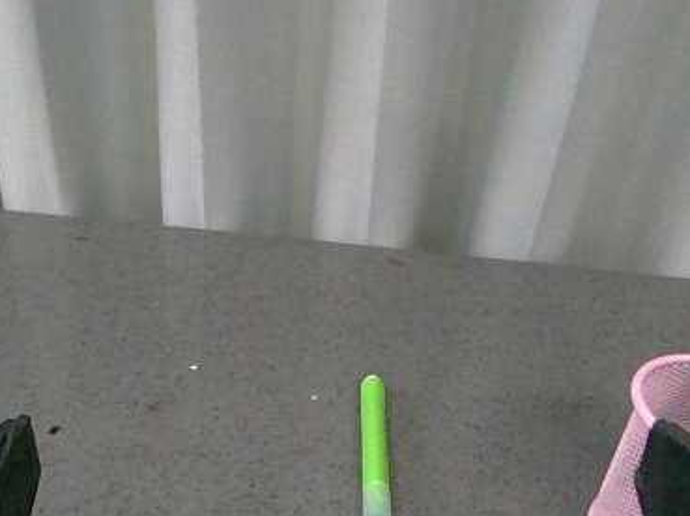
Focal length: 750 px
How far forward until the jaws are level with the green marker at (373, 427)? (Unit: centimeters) I'd say 28.2 centimeters.
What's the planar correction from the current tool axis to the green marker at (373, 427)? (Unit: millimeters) Shift 60 millimeters right and 234 millimeters down.
